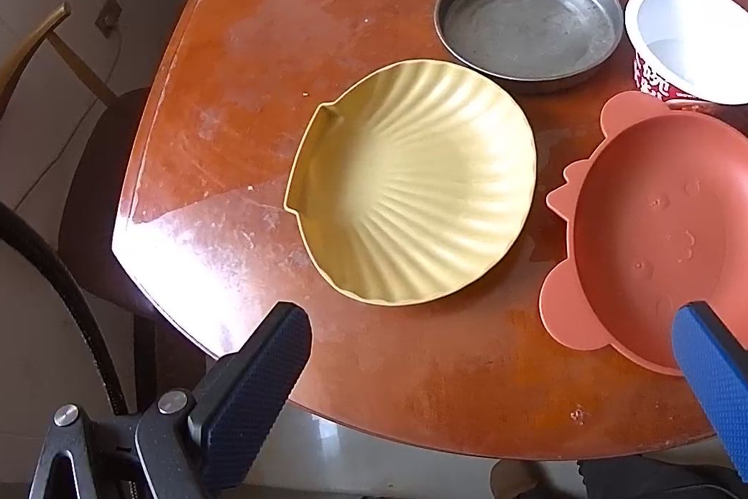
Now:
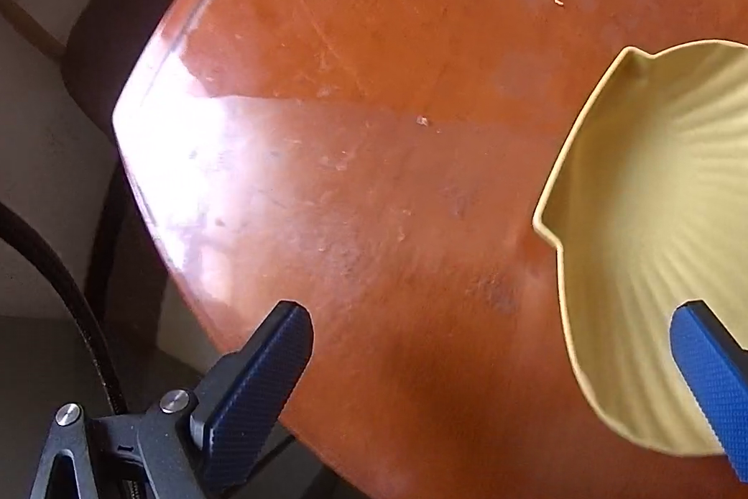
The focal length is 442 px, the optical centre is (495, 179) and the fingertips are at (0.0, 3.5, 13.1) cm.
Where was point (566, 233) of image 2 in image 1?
[311, 212]
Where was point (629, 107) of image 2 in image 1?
[336, 136]
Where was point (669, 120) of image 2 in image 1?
[370, 130]
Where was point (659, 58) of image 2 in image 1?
[340, 101]
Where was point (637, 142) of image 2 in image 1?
[352, 150]
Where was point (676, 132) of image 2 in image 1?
[378, 134]
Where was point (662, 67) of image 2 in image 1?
[346, 105]
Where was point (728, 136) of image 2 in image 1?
[414, 120]
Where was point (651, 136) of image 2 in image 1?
[361, 143]
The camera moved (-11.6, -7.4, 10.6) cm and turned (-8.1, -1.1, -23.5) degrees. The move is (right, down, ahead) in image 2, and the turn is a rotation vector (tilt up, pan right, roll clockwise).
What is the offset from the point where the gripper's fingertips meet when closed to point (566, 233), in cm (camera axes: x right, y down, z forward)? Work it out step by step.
Match in image 1: (311, 212)
Lens distortion: too large to triangulate
Estimated depth: about 13.3 cm
Right of the camera = (x - centre x) * depth / focal length = (566 - 495) * 13.3 / 442 = 2.1 cm
Down from the camera = (y - centre y) * depth / focal length = (233 - 179) * 13.3 / 442 = 1.6 cm
From the fingertips = (right, down, depth) - fingertips = (2.1, 1.6, 13.3) - (0.0, 3.5, 13.1) = (2.1, -1.9, 0.2) cm
Would closing now pinch that exact spot? maybe
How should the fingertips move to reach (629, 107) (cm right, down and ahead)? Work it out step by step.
Match in image 1: (336, 136)
Lens distortion: small
With the camera's turn undone = (336, 136) rotated by (8.1, 1.1, 23.5) degrees = (384, 13)
Shift in x = 384 - 629 = -245 px
Pixels from centre = 384 - 495 = -111 px
Depth = (focal length * move right - pixels from centre * move ahead) / shift = (442 * (-11.6) - (-111) * 10.6) / (-245) = (-5127.2 - (-1176.6)) / (-245) = -3950.6 / (-245) = 16.1 cm
Right of the camera: about 5.1 cm
Down from the camera: about -2.7 cm
From the fingertips = (right, down, depth) - fingertips = (5.1, -2.7, 16.1) - (0.0, 3.5, 13.1) = (5.1, -6.2, 3.0) cm
Would closing now pinch that exact spot? no
